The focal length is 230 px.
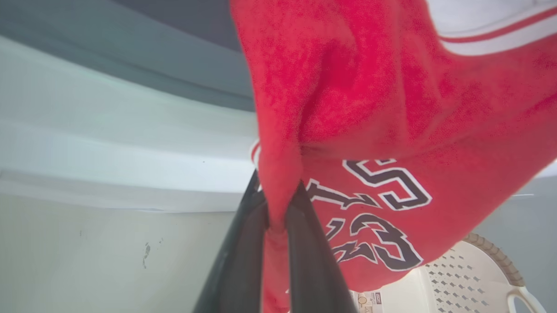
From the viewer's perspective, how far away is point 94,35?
0.219 feet

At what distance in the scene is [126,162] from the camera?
0.461 ft

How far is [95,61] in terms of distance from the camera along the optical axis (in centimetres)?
7.7

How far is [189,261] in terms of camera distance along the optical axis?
39.7 cm

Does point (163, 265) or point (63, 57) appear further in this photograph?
point (163, 265)

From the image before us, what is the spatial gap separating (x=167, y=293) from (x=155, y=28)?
1.455 feet

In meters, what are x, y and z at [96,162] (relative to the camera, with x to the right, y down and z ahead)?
(-0.110, 0.004, 0.135)

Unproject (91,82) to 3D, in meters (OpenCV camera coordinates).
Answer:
(-0.076, -0.030, 0.088)

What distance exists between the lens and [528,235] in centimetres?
35.7

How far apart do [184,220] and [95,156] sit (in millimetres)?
316

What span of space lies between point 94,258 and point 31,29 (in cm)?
49.7

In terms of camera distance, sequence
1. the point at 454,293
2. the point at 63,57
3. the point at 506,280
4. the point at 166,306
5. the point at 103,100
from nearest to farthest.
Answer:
the point at 63,57, the point at 103,100, the point at 506,280, the point at 454,293, the point at 166,306

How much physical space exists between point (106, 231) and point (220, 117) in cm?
46.2

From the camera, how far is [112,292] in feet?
1.290

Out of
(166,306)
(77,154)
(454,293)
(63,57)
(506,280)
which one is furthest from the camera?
(166,306)

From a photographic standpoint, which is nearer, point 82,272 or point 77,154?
point 77,154

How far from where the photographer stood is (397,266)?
195mm

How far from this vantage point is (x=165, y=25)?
6.5 centimetres

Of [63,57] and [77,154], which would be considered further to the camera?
[77,154]

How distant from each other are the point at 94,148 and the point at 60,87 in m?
0.049

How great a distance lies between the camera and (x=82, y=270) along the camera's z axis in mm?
410

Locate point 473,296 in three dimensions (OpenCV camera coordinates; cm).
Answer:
(23.0, 16.7, 25.9)

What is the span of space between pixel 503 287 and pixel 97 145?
378mm
